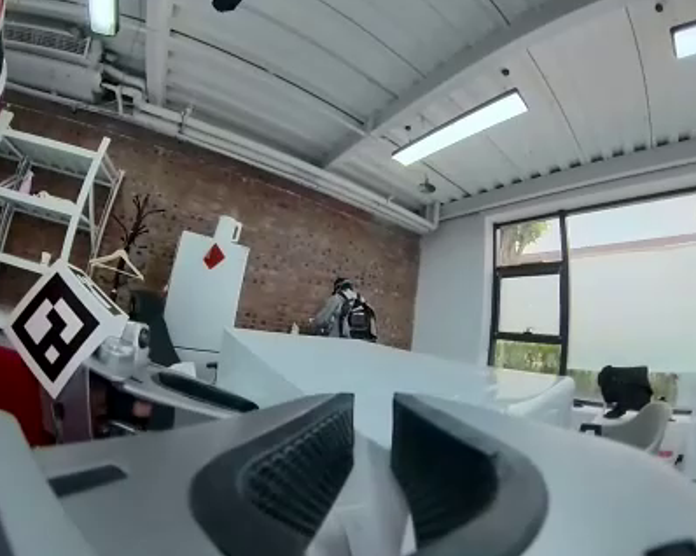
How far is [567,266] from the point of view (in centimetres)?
229.0

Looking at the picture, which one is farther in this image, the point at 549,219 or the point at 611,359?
the point at 549,219

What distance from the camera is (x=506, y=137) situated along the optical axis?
78.23 inches

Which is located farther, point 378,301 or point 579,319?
point 378,301

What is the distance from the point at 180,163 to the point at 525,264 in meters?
3.847

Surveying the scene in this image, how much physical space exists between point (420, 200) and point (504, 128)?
5.389 ft

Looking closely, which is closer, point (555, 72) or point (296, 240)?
point (555, 72)

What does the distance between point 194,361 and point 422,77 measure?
2.634 meters

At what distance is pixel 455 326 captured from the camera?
3140 millimetres

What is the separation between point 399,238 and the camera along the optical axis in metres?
3.635

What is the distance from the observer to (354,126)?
6.844 ft

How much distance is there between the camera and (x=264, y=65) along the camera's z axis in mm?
1690

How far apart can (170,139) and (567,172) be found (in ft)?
13.219

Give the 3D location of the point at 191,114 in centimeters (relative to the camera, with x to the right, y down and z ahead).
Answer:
(-164.7, -165.6, 226.5)

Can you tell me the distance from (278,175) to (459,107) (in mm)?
1921

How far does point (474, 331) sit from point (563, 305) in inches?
41.56

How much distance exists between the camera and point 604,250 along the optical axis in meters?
1.986

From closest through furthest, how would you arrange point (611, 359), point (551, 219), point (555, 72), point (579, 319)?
point (555, 72)
point (611, 359)
point (579, 319)
point (551, 219)

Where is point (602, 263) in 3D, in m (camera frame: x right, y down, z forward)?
(2.571, -0.125, 1.996)

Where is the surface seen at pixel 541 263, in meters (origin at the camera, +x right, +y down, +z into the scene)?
(2.182, -0.153, 2.545)

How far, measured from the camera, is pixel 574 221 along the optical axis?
2.275m

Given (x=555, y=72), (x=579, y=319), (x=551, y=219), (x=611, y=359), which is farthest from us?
(x=551, y=219)

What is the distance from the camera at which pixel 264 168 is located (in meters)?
2.451
